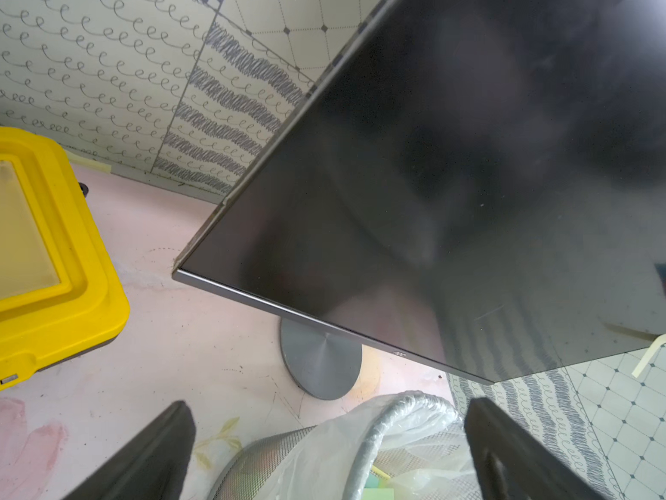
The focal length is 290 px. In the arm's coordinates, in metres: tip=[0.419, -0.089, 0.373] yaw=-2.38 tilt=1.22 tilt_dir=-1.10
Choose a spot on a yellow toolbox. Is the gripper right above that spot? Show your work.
Yellow toolbox: pixel (24, 298)
Going straight down, the gripper lands at: (129, 465)
Error right in the image ≈ -0.118 m
Error up in the image ≈ 0.073 m
Image right, in the arm's axes = (cos(yaw), sin(yaw)) = (cos(-2.38), sin(-2.38)) = (-0.724, -0.690)
Image up, in the arm's axes = (-sin(yaw), cos(yaw)) = (0.690, -0.724)
Move = error right × image right + error up × image up = -0.118 × (-0.724, -0.690) + 0.073 × (0.690, -0.724) = (0.136, 0.029) m
Target = tip + move = (0.419, -0.089) + (0.136, 0.029) = (0.555, -0.060) m
Distance to move = √(0.136² + 0.029²) = 0.139 m
Lined up (within 0.02 m)? 0.139 ≥ 0.02, so no
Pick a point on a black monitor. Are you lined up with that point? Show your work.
Black monitor: pixel (489, 210)
Going straight down, the gripper lands at: (129, 465)
Error right in the image ≈ 0.104 m
Error up in the image ≈ 0.121 m
Image right, in the arm's axes = (cos(yaw), sin(yaw)) = (cos(-2.38), sin(-2.38)) = (-0.724, -0.690)
Image up, in the arm's axes = (-sin(yaw), cos(yaw)) = (0.690, -0.724)
Move = error right × image right + error up × image up = 0.104 × (-0.724, -0.690) + 0.121 × (0.690, -0.724) = (0.008, -0.159) m
Target = tip + move = (0.419, -0.089) + (0.008, -0.159) = (0.427, -0.248) m
Distance to move = √(0.008² + (-0.159)²) = 0.159 m
Lined up (within 0.02 m)? 0.159 ≥ 0.02, so no
